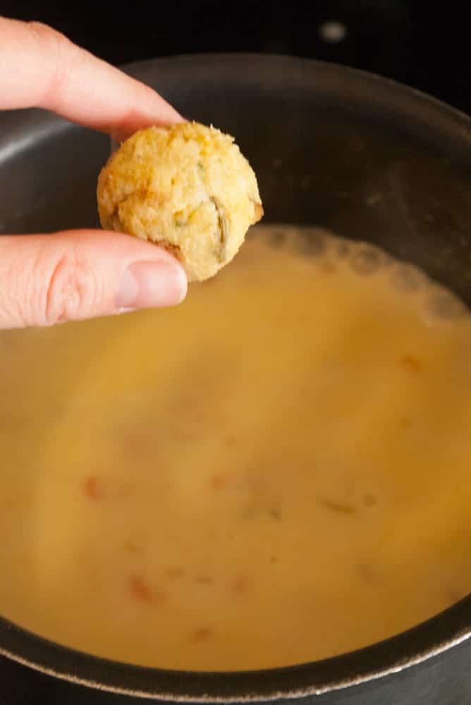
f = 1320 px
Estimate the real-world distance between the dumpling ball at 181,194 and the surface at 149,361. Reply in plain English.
A string stretched from the dumpling ball at 181,194 to the surface at 149,361 would measure 9.6 cm.

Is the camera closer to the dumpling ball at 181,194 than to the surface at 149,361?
yes

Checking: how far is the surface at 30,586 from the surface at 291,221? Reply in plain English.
The segment joining the surface at 30,586 and the surface at 291,221 has a length of 14.7 cm.

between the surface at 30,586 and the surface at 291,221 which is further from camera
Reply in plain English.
Of the surface at 30,586 and the surface at 291,221, the camera is farther from the surface at 291,221.

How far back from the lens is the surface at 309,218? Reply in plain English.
Measured from the camera, the surface at 309,218 is 40.7 cm away.

